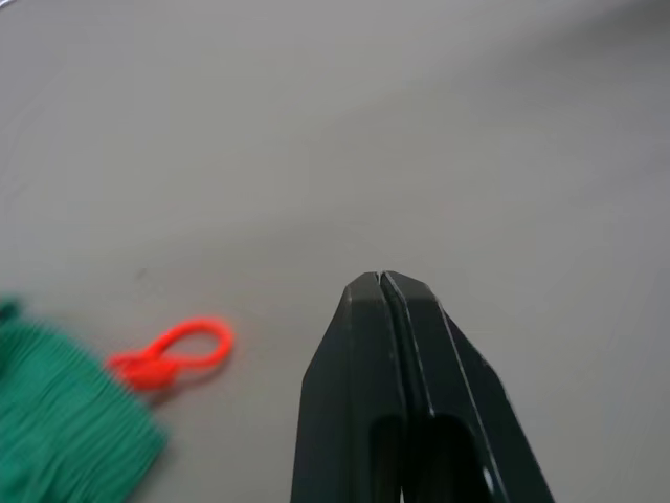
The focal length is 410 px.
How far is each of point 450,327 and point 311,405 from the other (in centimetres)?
2.7

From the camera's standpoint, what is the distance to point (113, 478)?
0.131m

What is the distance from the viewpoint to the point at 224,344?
0.163 metres

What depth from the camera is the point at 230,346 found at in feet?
0.534

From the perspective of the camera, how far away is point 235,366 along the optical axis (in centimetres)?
15.7

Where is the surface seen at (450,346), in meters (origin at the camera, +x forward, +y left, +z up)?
(0.066, -0.019, -0.015)

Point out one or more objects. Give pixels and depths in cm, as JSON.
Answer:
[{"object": "orange drawstring", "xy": [173, 354], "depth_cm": 16.3}]

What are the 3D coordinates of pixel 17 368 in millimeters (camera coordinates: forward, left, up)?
(152, 118, -44)

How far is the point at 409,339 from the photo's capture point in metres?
0.066

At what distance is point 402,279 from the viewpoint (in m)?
0.084

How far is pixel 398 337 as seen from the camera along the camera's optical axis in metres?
0.067

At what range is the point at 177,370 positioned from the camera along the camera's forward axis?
15.9cm
